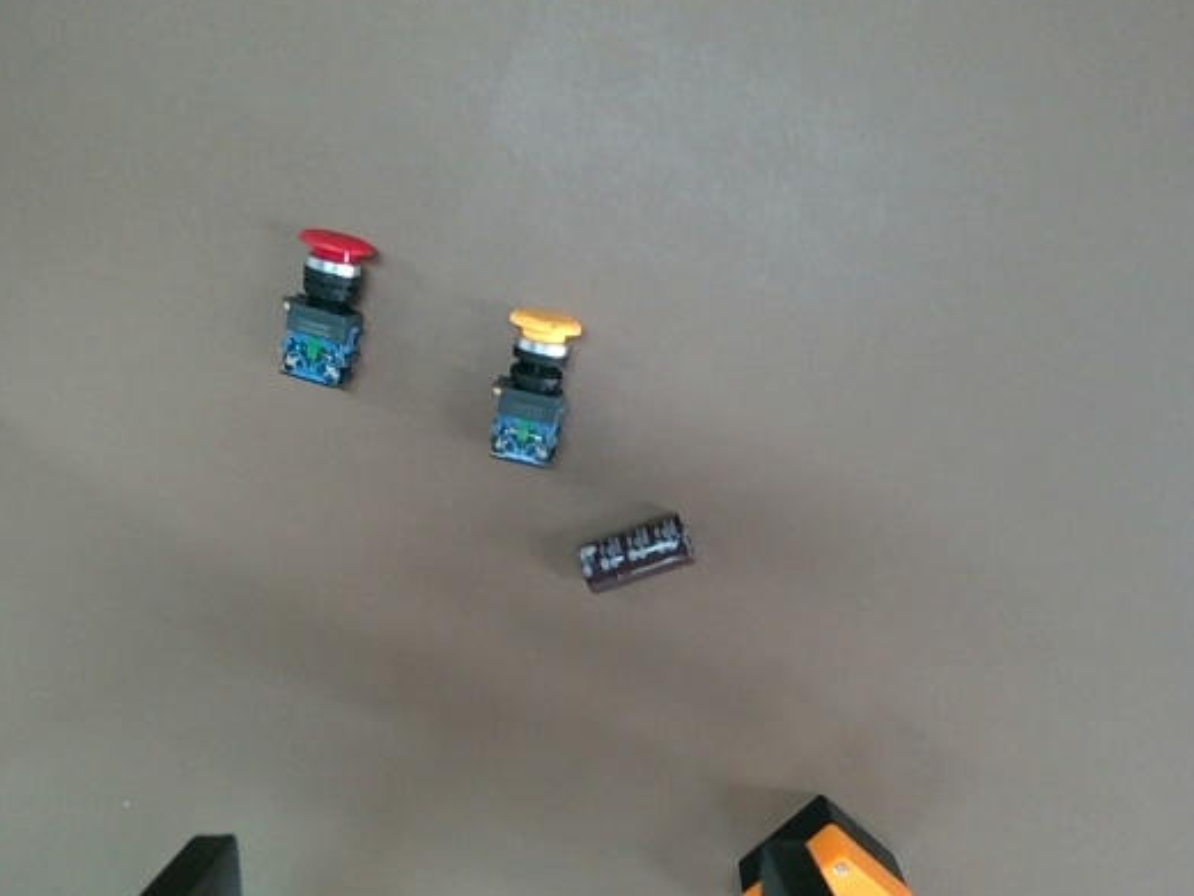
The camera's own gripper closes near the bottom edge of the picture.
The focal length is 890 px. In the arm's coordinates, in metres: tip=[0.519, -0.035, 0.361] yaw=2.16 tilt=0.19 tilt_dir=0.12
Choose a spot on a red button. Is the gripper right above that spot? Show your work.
Red button: at (329, 244)
Where the gripper would land: (595, 469)
Offset right in the picture ~ -0.135 m
Offset up in the picture ~ 0.124 m
Picture right, in the arm's axes = (cos(yaw), sin(yaw)) = (cos(2.16), sin(2.16)) = (-0.556, 0.831)
Picture up, in the arm's axes = (-sin(yaw), cos(yaw)) = (-0.831, -0.556)
Move = offset right * picture right + offset up * picture up = -0.135 * (-0.556, 0.831) + 0.124 * (-0.831, -0.556) = (-0.028, -0.181) m
Goal = tip + move = (0.519, -0.035) + (-0.028, -0.181) = (0.491, -0.216) m
Length of the move = sqrt((-0.028)**2 + (-0.181)**2) = 0.183 m
Lined up (within 0.02 m)? 0.183 >= 0.02, so no
